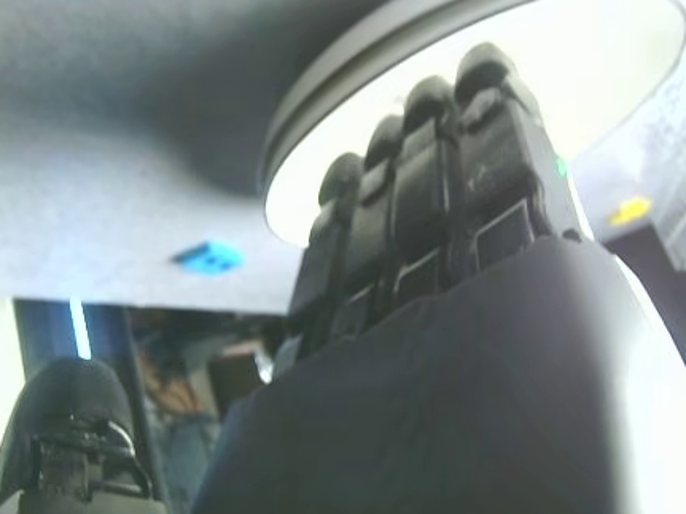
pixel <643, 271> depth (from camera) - 96.5 cm
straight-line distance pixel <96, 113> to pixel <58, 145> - 2.3 cm
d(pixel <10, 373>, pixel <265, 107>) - 46.5 cm
